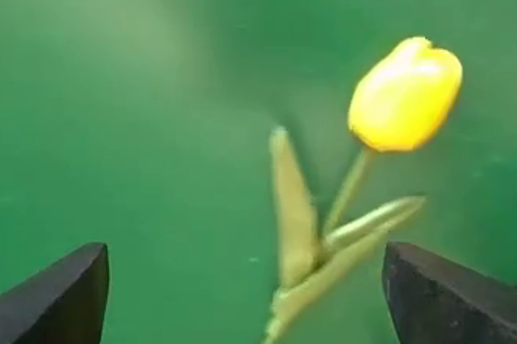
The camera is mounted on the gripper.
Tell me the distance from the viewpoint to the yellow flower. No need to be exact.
around 8 inches
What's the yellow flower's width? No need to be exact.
around 2 inches
